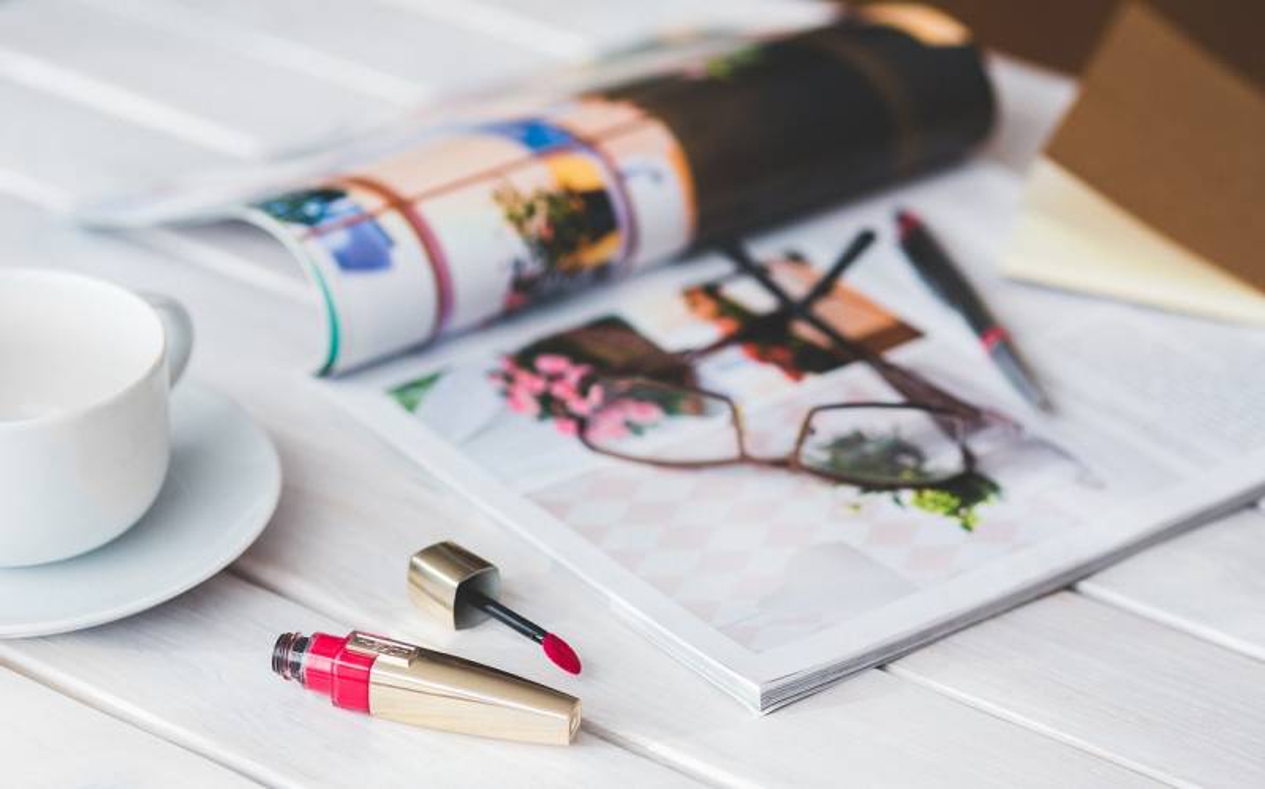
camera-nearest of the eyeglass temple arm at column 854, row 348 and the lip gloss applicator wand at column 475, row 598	the lip gloss applicator wand
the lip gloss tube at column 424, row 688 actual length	8.3 centimetres
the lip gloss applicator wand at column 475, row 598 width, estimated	2.1 centimetres
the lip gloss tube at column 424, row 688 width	1.9 centimetres
